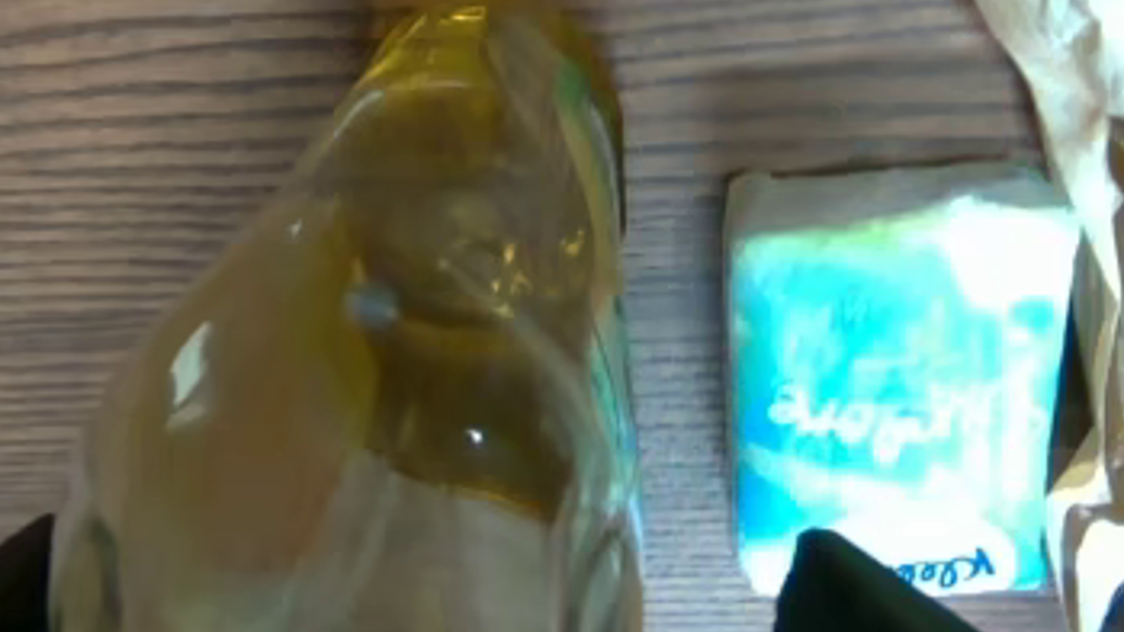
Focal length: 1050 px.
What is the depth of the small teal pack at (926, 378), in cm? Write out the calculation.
Physical size ≈ 4.9 cm
Edges: (733, 378), (1058, 378)
Apparent size = 1058 - 733 = 325 px
Distance from the camera = focal length · physical size / apparent size = 1050 · 4.9 / 325 = 15.8 cm
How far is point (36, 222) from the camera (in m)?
0.210
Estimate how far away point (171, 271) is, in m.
0.209
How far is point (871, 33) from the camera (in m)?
0.175
